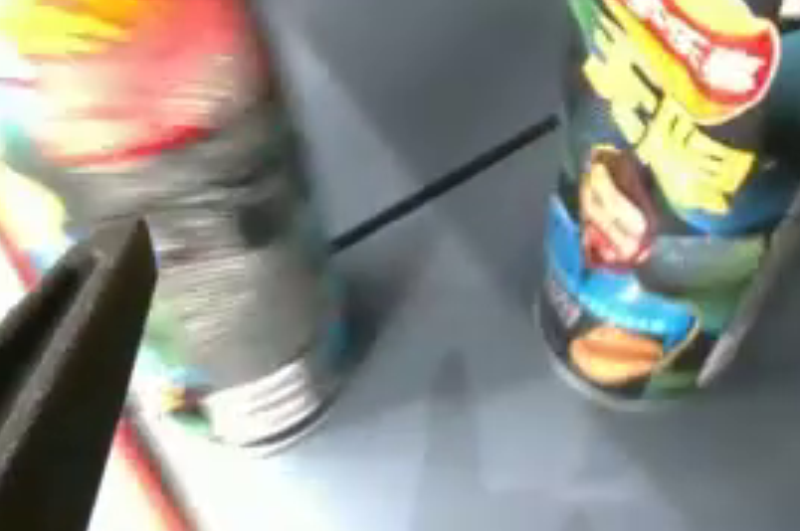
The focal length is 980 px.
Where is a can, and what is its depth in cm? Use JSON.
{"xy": [150, 132], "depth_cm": 16.9}
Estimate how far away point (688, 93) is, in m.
0.18
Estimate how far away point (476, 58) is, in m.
0.40
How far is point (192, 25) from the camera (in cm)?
15.9
